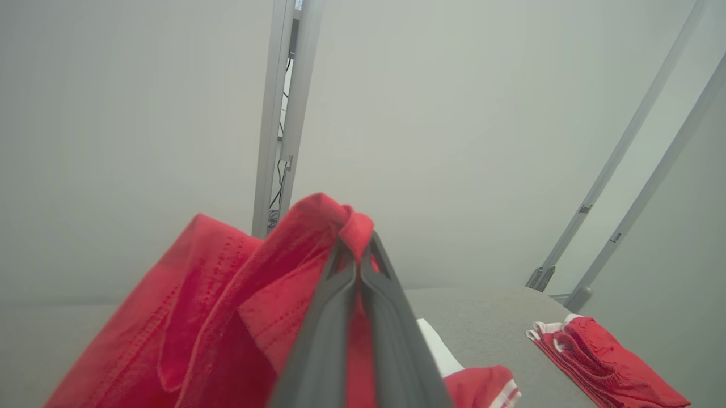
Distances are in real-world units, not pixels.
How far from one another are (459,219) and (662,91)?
0.695 m

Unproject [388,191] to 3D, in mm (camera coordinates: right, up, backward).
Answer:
(64, 14, -670)

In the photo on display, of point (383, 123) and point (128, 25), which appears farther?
point (383, 123)

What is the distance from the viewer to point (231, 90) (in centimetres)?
46.9

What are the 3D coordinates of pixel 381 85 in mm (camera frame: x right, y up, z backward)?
(40, 220, -554)

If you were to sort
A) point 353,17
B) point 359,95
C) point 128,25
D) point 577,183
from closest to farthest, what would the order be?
point 128,25 → point 353,17 → point 359,95 → point 577,183

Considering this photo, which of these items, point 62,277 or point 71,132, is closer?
point 71,132

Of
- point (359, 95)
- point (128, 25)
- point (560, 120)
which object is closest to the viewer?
point (128, 25)

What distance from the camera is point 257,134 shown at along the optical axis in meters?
0.516

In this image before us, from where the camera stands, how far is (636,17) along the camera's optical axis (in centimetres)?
65.6

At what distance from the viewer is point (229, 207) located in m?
0.559

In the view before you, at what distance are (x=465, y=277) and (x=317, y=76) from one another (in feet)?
2.445

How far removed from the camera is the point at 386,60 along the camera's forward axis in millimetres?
537

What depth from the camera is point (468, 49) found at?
573 mm

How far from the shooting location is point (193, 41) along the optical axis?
0.421m

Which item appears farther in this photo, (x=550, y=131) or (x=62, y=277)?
(x=550, y=131)

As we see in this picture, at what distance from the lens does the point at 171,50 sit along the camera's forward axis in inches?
16.40

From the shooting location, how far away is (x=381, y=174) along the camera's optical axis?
644mm

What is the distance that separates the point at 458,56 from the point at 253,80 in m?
0.403

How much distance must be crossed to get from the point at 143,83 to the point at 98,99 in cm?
7.0

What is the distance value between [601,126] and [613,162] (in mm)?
148

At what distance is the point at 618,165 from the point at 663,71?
0.933ft

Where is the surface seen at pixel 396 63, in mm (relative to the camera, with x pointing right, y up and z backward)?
(69, 259, -543)
